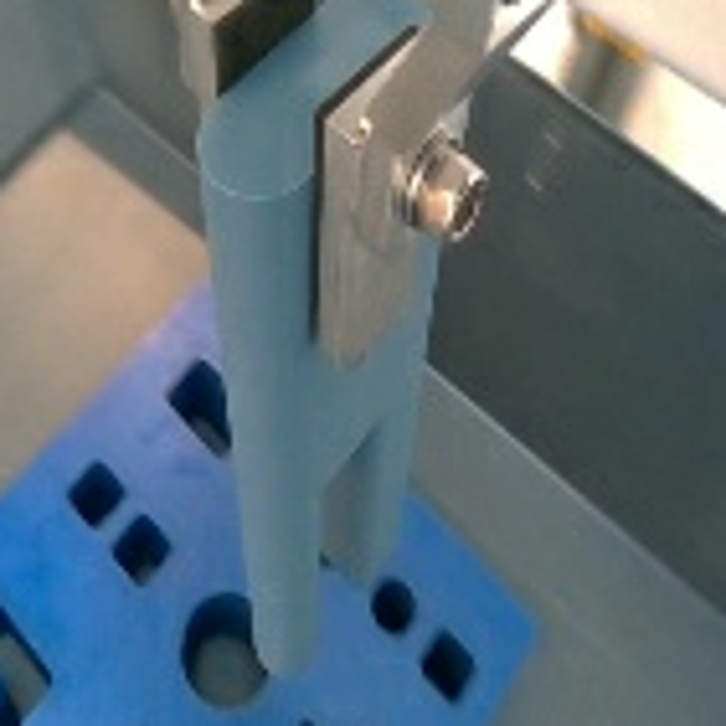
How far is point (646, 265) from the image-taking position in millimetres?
422

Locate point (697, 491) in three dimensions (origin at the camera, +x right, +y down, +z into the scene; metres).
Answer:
(0.180, 0.053, 0.456)

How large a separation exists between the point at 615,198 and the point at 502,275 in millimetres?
72

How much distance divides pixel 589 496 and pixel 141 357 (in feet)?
0.881

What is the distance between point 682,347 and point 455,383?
133 mm

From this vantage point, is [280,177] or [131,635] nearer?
[280,177]

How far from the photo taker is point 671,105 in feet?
1.463

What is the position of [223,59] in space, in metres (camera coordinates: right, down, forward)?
(-0.023, -0.038, 0.133)

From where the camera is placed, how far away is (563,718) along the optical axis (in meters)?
0.436

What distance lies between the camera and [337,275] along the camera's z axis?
0.439 feet

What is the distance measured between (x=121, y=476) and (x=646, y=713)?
296mm

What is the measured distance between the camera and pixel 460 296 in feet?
1.590

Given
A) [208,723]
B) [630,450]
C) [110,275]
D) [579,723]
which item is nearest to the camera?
[208,723]

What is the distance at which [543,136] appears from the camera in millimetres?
423

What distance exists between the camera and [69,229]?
509 mm

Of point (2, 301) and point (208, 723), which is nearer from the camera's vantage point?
point (208, 723)

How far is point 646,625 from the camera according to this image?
0.467 meters

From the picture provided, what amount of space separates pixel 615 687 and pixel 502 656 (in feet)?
0.312

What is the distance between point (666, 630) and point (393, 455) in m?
0.319

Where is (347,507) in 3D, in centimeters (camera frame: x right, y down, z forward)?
(-0.5, 3.0, 22.3)

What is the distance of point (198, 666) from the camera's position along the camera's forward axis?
0.402 meters

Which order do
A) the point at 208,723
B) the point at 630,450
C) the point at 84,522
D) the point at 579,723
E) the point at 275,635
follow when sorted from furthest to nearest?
the point at 630,450
the point at 579,723
the point at 84,522
the point at 208,723
the point at 275,635

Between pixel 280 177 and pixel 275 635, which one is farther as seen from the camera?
pixel 275 635
